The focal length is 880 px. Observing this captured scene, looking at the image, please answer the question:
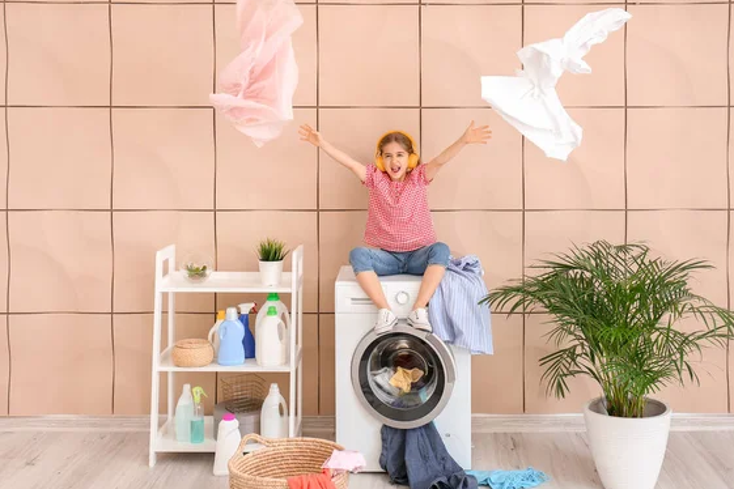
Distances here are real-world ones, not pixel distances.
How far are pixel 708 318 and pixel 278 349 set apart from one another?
1.79 meters

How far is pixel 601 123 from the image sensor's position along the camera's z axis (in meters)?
3.58

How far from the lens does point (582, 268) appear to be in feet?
9.98

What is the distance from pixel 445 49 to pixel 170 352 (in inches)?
65.0

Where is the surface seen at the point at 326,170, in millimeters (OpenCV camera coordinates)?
(-167, -305, 3617)

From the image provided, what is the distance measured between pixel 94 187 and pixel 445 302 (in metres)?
1.56

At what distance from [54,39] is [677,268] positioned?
259 cm

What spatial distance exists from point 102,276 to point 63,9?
1104 mm

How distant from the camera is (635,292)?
9.51 feet

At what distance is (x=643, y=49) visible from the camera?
3567 millimetres

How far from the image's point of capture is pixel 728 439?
3.50 m

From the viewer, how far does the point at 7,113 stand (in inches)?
143

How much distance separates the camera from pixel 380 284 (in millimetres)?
3147

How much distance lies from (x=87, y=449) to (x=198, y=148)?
128 centimetres

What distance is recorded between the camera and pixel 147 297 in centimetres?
367

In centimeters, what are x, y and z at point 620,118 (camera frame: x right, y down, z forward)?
(104, -52, 358)

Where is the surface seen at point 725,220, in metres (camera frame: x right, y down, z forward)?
(1.48, -0.10, 3.61)

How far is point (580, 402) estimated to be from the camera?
12.0ft
